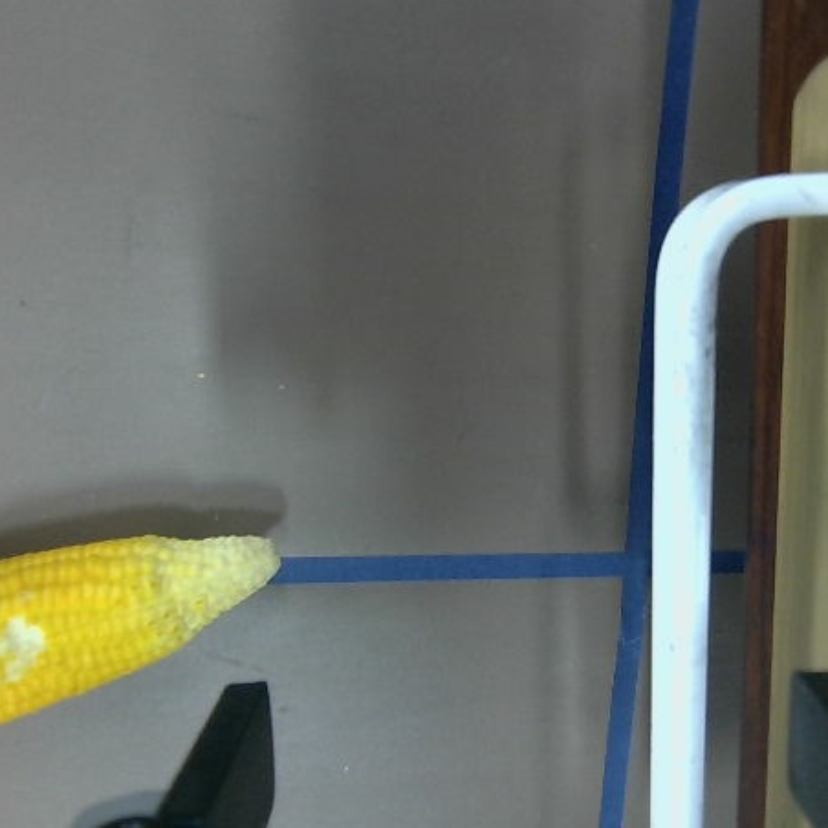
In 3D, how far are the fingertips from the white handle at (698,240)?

It measures 0.090 m.

